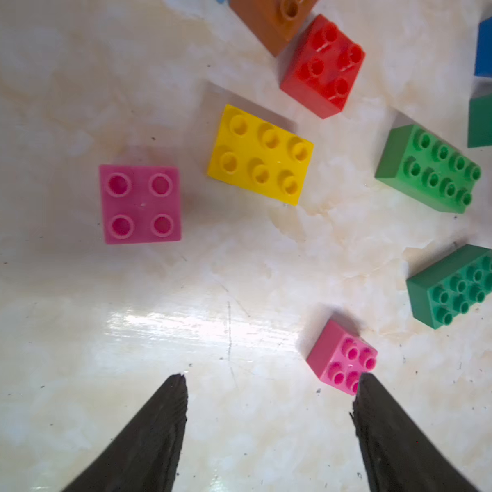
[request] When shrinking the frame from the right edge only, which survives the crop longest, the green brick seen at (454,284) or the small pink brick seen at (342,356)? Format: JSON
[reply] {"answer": "the small pink brick"}
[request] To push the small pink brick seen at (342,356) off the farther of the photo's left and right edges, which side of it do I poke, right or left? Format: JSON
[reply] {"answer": "right"}
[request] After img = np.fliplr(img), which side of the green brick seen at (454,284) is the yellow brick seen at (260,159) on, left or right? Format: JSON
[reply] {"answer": "right"}
